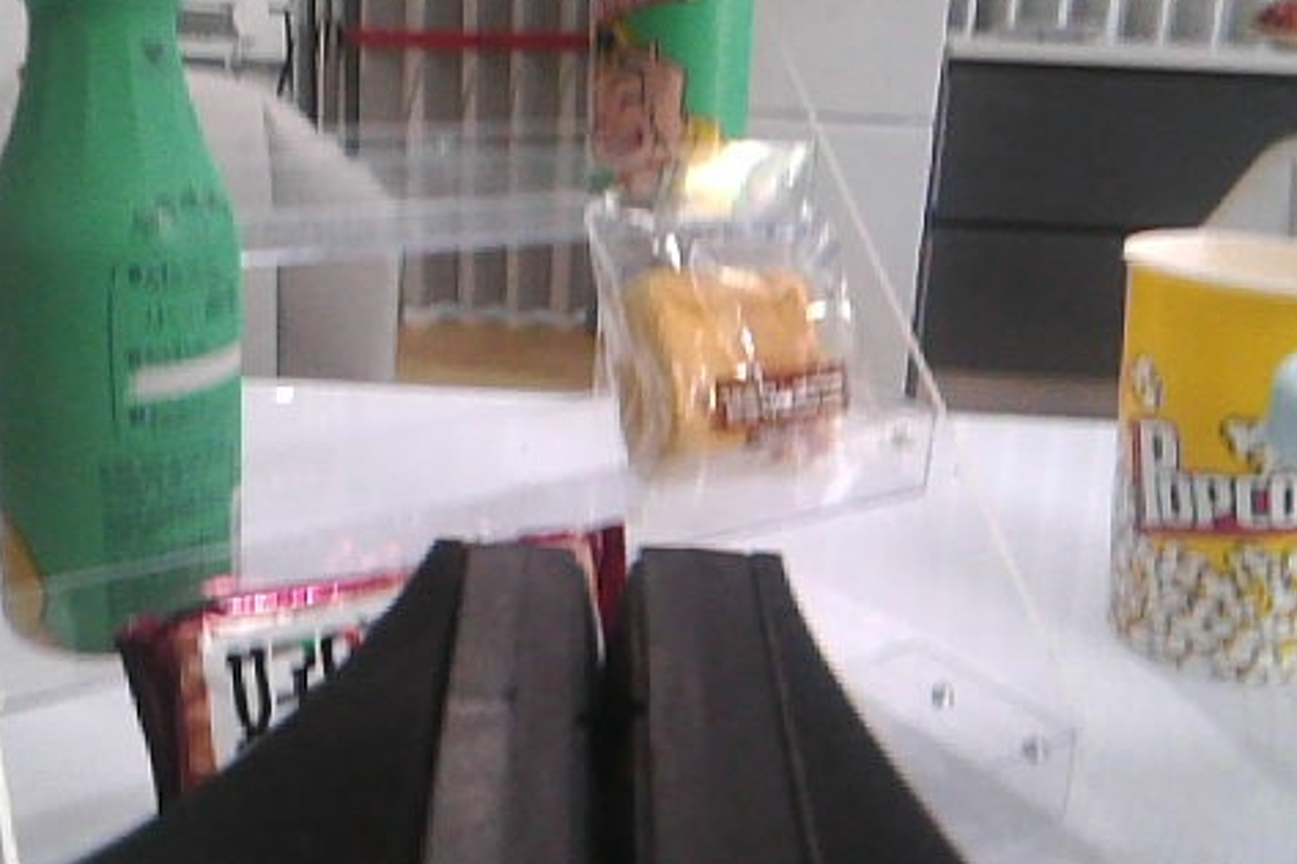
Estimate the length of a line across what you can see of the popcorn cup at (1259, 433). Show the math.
Actual size ~ 20.0 cm
Endpoints: (1234, 677), (1280, 238)
Apparent size = sqrt((1280 - 1234)**2 + (677 - 238)**2) = 441 px
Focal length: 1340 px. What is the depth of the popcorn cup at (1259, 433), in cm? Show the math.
Distance from the camera = focal length * actual size / apparent size = 1340 * 20.0 / 441 = 60.8 cm
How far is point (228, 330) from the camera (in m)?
0.37
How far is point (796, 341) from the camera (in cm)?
49.5
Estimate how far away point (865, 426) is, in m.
0.51
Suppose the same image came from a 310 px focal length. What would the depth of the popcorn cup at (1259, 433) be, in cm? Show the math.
Distance from the camera = focal length * actual size / apparent size = 310 * 20.0 / 441 = 14.1 cm
